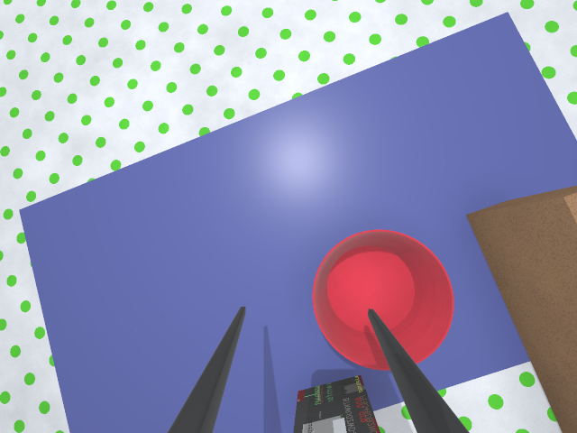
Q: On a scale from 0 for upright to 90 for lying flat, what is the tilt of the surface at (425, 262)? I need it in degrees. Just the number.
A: 15
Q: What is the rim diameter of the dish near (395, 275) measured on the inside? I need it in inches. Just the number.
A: 3.8
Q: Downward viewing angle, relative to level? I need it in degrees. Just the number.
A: 82
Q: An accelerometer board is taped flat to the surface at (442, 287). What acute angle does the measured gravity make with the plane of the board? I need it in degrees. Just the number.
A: 13
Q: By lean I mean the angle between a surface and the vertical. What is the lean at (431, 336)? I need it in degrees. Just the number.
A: 13
